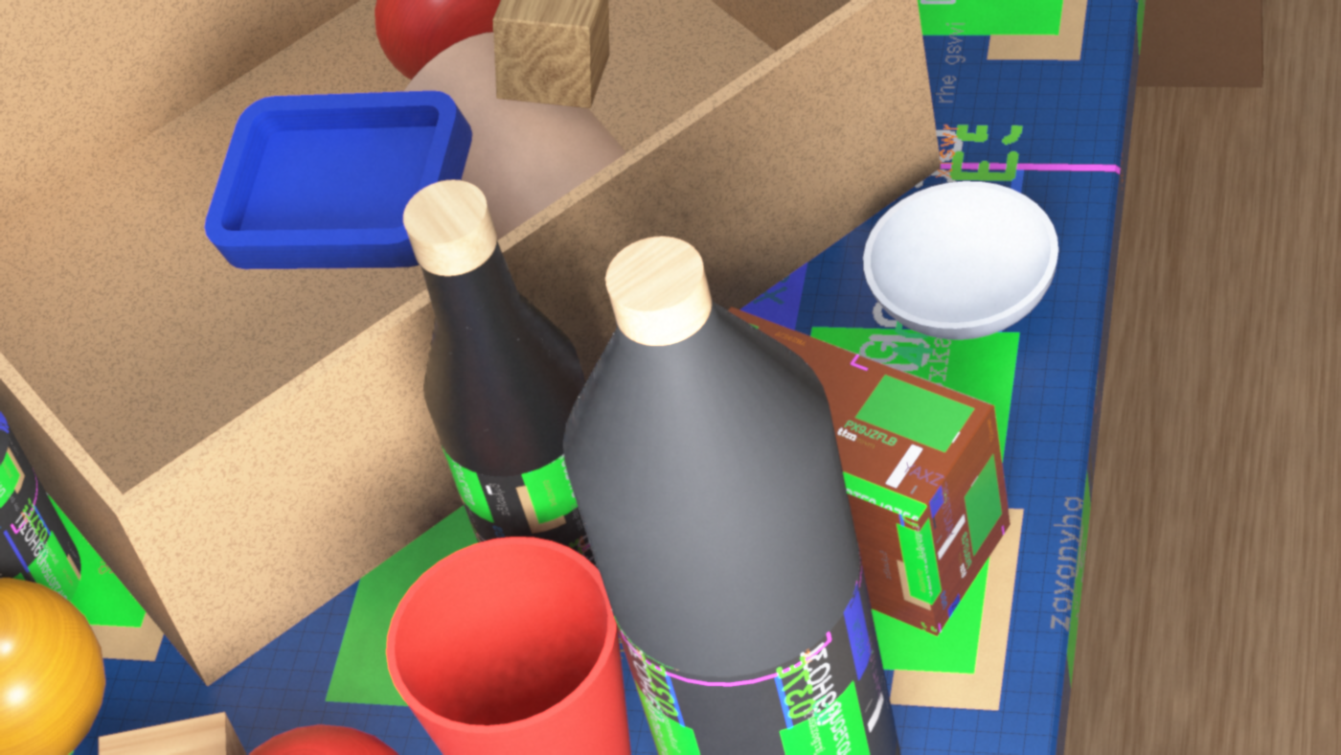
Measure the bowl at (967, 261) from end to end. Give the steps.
True size ≈ 8.2 cm
Opposite edges: (864, 261), (1056, 261)
Size in pixels = 1056 - 864 = 192 px
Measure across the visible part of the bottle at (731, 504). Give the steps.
True size ≈ 8.5 cm
Opposite edges: (587, 535), (844, 481)
Size in pixels = sqrt((844 - 587)^2 + (535 - 481)^2) = 263 px
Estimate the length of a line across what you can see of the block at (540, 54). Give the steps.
True size ≈ 5.1 cm
Opposite edges: (494, 54), (608, 54)
Size in pixels = 608 - 494 = 114 px
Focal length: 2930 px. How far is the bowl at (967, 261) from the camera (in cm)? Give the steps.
Distance = focal length * true size / size in pixels = 2930 * 8.2 / 192 = 125.1 cm
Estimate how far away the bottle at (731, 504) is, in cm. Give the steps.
Distance = focal length * true size / size in pixels = 2930 * 8.5 / 263 = 94.7 cm
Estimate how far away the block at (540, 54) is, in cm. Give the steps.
Distance = focal length * true size / size in pixels = 2930 * 5.1 / 114 = 131.1 cm
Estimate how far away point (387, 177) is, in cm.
126.1
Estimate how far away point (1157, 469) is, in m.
2.16
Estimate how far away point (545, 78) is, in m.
1.25
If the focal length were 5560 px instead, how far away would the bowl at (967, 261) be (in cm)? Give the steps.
Distance = focal length * true size / size in pixels = 5560 * 8.2 / 192 = 237.5 cm
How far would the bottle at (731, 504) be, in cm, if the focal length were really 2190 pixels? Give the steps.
Distance = focal length * true size / size in pixels = 2190 * 8.5 / 263 = 70.8 cm
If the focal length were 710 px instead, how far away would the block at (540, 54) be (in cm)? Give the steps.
Distance = focal length * true size / size in pixels = 710 * 5.1 / 114 = 31.8 cm
